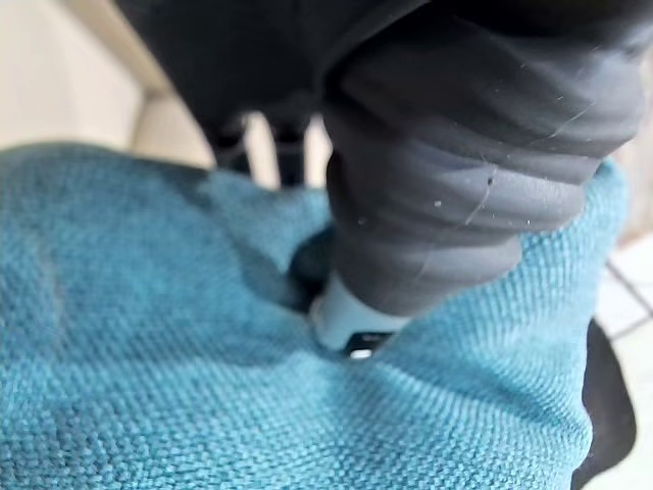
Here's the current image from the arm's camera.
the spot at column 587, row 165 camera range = 2.4 in.
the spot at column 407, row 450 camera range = 3.0 in.
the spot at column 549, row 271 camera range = 3.2 in.
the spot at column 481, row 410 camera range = 3.3 in.
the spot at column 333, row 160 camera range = 2.8 in.
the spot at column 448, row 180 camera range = 2.3 in.
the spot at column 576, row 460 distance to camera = 3.4 in.
